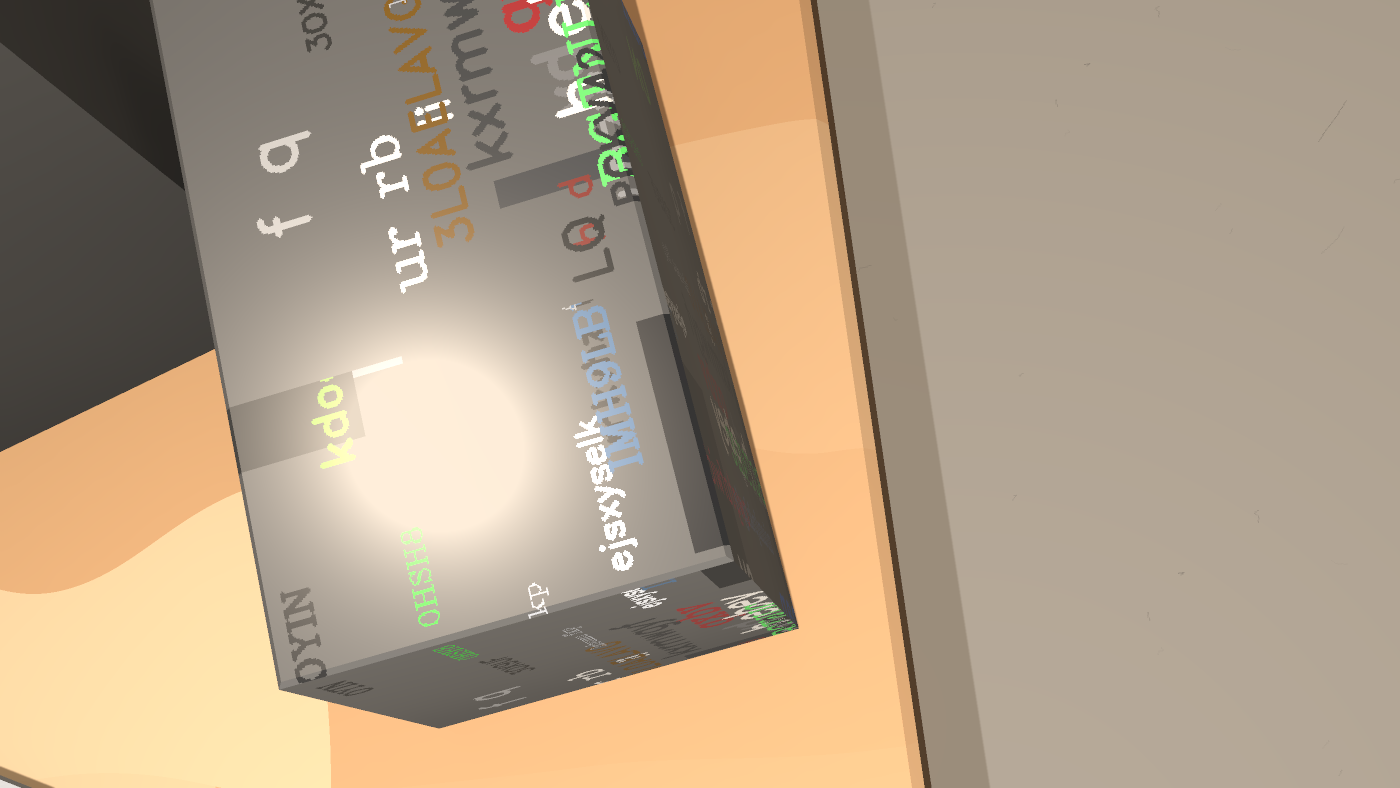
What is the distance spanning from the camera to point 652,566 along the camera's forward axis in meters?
0.254

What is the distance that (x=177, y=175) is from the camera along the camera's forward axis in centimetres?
29.7

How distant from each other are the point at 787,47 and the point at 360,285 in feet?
0.370

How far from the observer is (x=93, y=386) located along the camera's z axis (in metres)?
0.348

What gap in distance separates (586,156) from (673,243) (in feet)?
0.109

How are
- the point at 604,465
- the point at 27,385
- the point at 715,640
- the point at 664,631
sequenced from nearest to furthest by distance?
the point at 604,465, the point at 664,631, the point at 715,640, the point at 27,385

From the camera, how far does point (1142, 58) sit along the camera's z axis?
1313mm

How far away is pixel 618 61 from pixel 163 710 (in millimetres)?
143

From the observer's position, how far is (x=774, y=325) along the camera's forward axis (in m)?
0.337

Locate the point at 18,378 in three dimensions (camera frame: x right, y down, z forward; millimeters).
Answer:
(-119, -3, 332)

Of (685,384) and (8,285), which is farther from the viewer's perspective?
(8,285)

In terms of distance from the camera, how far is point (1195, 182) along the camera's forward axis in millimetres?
1286

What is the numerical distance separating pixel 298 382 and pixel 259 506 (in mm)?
18

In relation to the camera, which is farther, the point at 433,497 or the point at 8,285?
the point at 8,285

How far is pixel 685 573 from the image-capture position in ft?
0.832

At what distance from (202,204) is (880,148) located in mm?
1080

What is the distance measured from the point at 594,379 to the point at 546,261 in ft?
0.062

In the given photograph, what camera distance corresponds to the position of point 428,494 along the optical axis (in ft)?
0.858

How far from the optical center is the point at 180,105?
0.283 metres

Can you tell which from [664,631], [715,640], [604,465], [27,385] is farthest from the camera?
[27,385]

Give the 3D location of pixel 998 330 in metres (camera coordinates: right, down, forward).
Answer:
(0.201, -0.043, 1.284)

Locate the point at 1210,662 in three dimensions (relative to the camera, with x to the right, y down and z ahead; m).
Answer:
(0.324, 0.170, 1.209)
